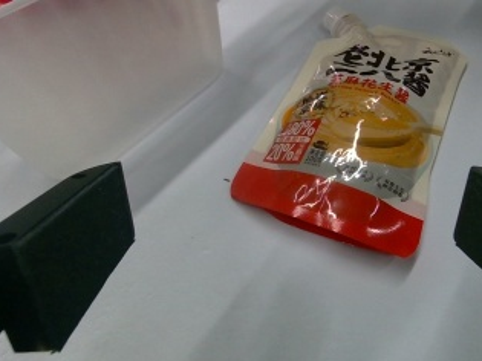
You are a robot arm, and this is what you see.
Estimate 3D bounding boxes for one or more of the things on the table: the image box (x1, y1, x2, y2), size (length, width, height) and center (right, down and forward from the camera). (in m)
sauce pouch: [231, 8, 467, 257], [0.156, 0.092, 0.021], [0.066, -0.039, 0.181] m

